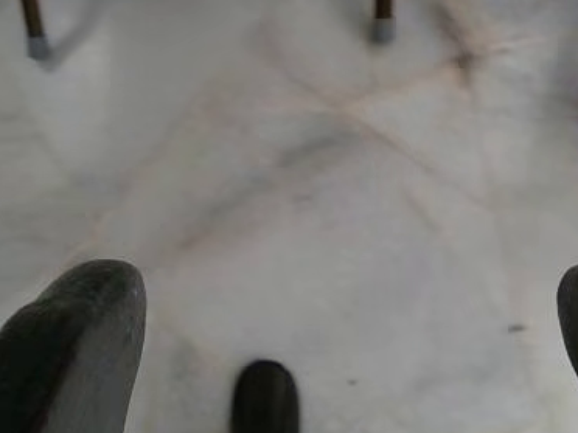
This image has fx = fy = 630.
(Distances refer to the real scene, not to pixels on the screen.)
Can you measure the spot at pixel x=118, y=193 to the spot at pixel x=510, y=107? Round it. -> I get 17 inches.
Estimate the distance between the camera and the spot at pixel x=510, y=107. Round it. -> I'd estimate 27 inches.
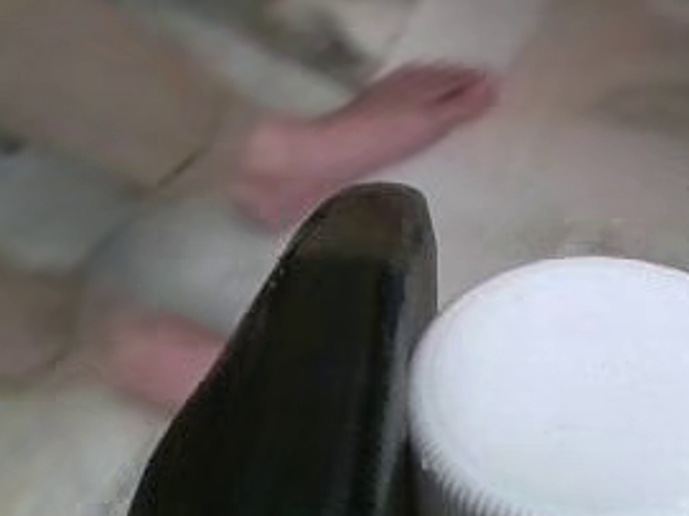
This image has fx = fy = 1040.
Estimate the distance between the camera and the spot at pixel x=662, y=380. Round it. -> I'd estimate 3 inches.
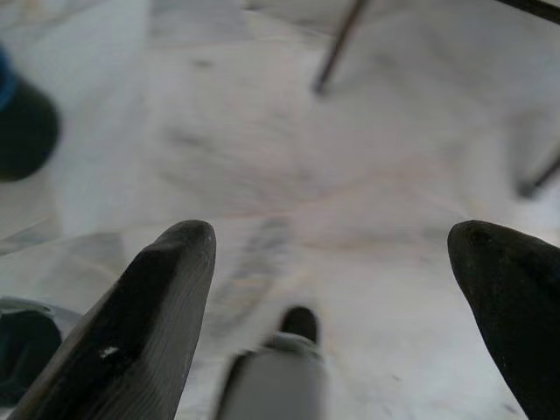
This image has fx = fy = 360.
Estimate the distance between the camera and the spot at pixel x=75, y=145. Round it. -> I'd estimate 31 inches.
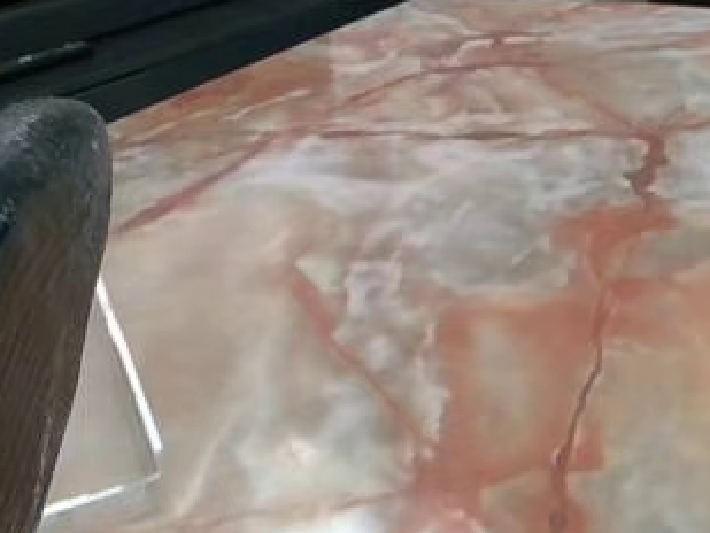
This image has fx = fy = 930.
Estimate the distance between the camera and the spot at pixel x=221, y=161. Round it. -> I'd estimate 21 inches.
